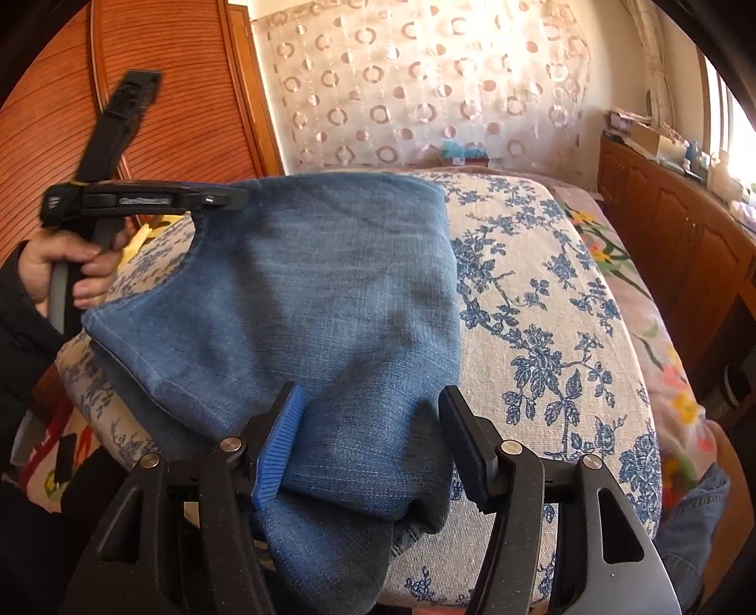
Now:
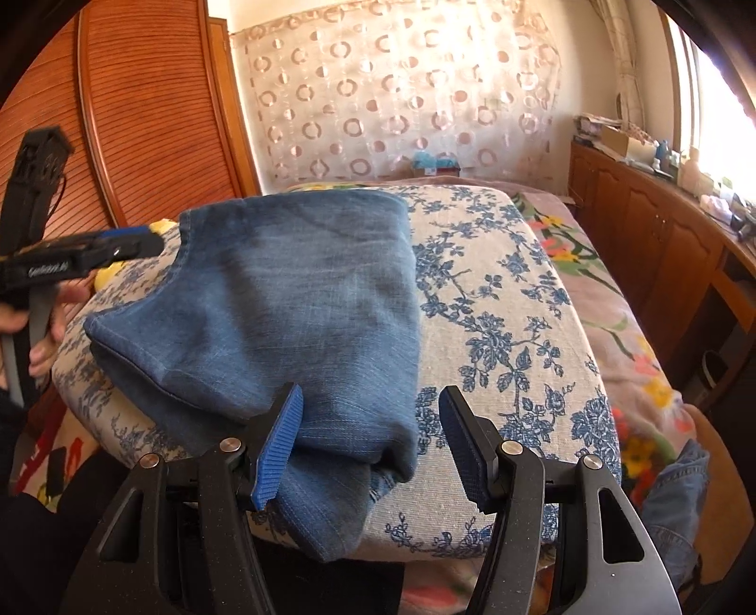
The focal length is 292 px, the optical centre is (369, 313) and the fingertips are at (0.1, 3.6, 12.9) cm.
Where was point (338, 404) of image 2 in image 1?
[358, 453]
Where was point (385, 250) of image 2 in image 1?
[422, 247]
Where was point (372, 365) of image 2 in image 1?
[401, 401]
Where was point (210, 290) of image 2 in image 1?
[220, 286]
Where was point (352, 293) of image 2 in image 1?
[383, 301]
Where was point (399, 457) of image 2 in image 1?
[428, 508]
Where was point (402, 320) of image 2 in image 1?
[441, 338]
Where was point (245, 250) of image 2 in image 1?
[260, 239]
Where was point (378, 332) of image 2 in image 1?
[411, 354]
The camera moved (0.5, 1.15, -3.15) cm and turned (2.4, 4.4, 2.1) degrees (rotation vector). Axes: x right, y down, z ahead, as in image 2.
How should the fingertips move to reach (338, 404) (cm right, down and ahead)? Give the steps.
Match in image 1: (358, 453)
Lens distortion: too large to triangulate
Depth ≈ 12.2 cm
Right of the camera = (x - centre x) * depth / focal length = (338 - 369) * 12.2 / 292 = -1.3 cm
Down from the camera = (y - centre y) * depth / focal length = (404 - 313) * 12.2 / 292 = 3.8 cm
From the fingertips = (right, down, depth) - fingertips = (-1.3, 3.8, 12.2) - (0.1, 3.6, 12.9) = (-1.4, 0.2, -0.7) cm
Between the fingers? yes
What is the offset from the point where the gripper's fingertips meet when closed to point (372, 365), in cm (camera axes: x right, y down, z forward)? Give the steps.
Match in image 1: (401, 401)
Lens distortion: small
With the camera's turn undone = (401, 401) rotated by (-2.4, -4.4, -2.1) degrees = (382, 413)
Shift in y = 413 - 365 = 48 px
Pixels from centre = 413 - 313 = 100 px
Depth = (focal length * move down - pixels from centre * move ahead) / shift = (292 * 1.15 - 100 * (-3.15)) / 48 = (335.8 - (-315)) / 48 = 650.8 / 48 = 13.6 cm
Right of the camera = (x - centre x) * depth / focal length = (372 - 369) * 13.6 / 292 = 0.1 cm
Down from the camera = (y - centre y) * depth / focal length = (365 - 313) * 13.6 / 292 = 2.4 cm
From the fingertips = (right, down, depth) - fingertips = (0.1, 2.4, 13.6) - (0.1, 3.6, 12.9) = (0.0, -1.2, 0.7) cm
Between the fingers? maybe
